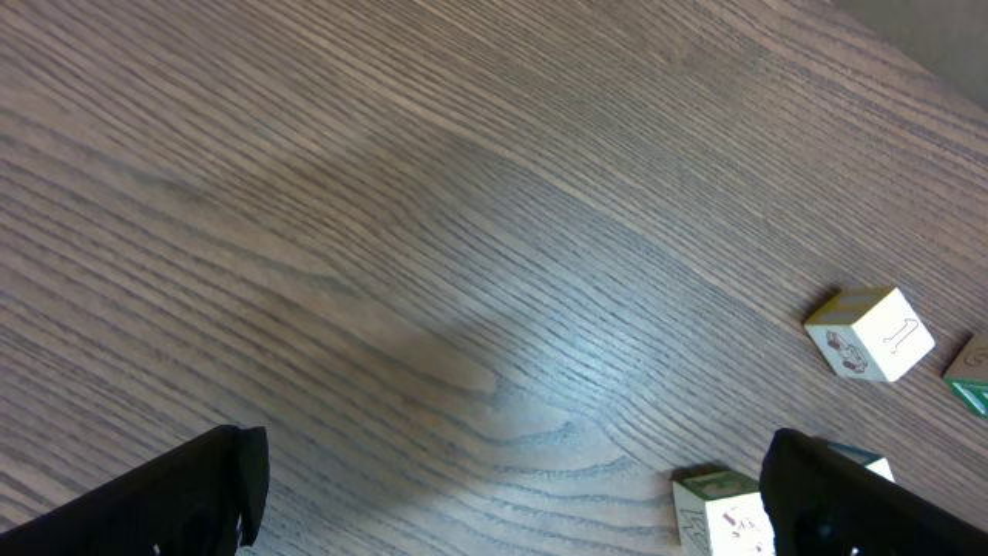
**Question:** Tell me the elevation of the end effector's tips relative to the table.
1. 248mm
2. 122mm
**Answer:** 2

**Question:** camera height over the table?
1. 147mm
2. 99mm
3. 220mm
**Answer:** 3

